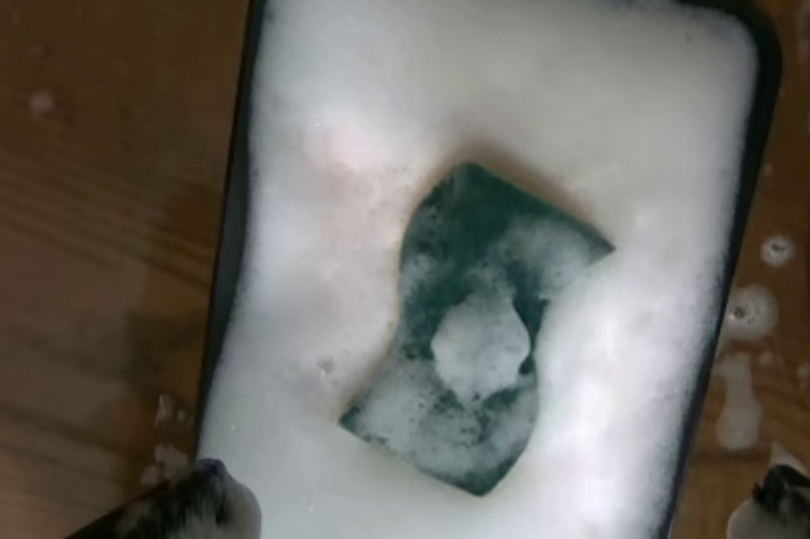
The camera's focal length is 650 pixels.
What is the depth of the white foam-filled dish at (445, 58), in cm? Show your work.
Real span ≈ 18.7 cm
Edges: (223, 247), (711, 353)
Span in the image = √((711 - 223)² + (353 - 247)²) = 499 px
Distance from the camera = focal length × real span / span in the image = 650 × 18.7 / 499 = 24.4 cm
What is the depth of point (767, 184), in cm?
28.0
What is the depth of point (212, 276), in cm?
26.1
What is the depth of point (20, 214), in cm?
25.8
